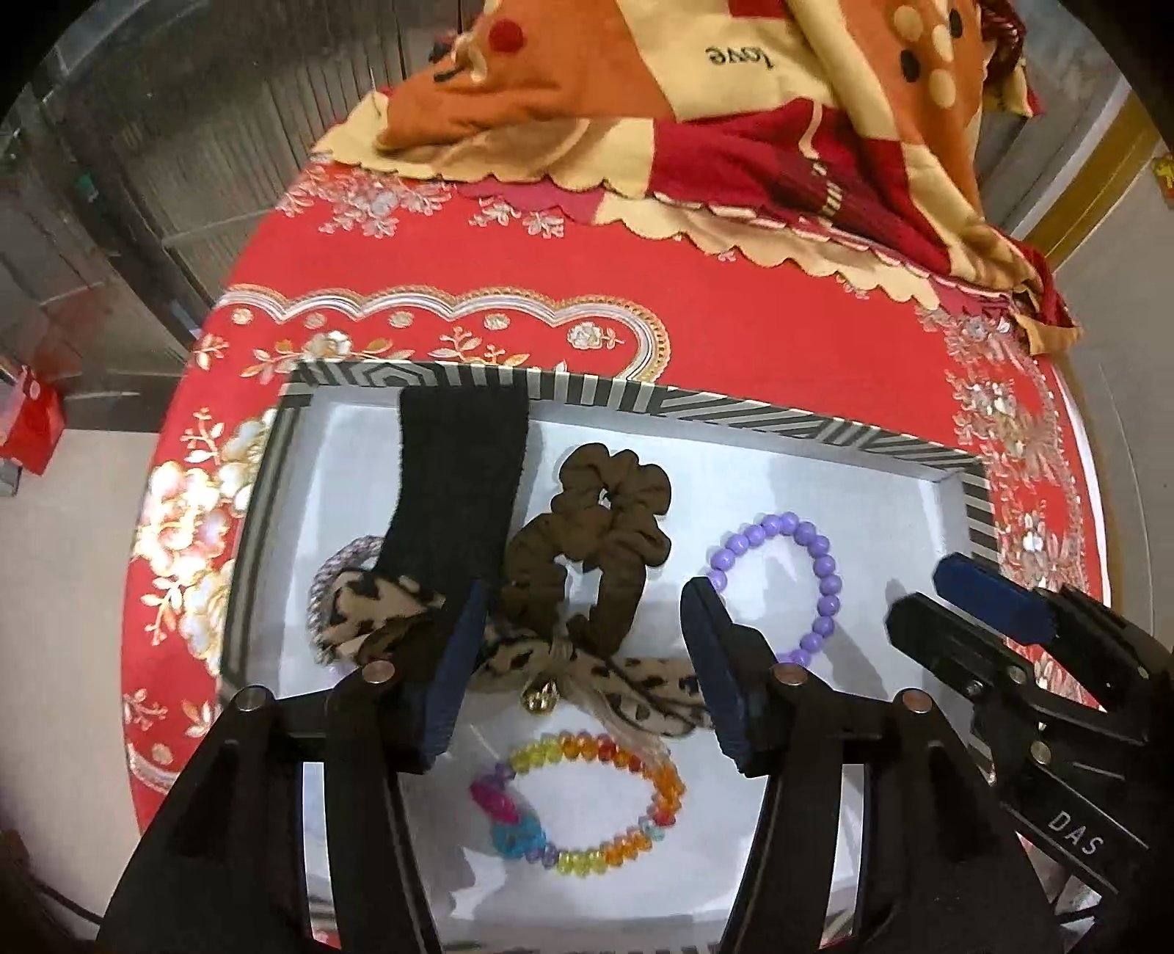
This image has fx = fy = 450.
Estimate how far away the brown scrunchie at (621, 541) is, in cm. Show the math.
Actual size ≈ 4.2 cm
Edges: (535, 517), (646, 576)
Size in pixels = √((646 − 535)² + (576 − 517)²) = 126 px
Distance = focal length × actual size ÷ size in pixels = 450 × 4.2 ÷ 126 = 15.0 cm
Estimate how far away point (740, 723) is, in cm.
7.0
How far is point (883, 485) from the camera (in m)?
0.193
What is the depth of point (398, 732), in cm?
6.6
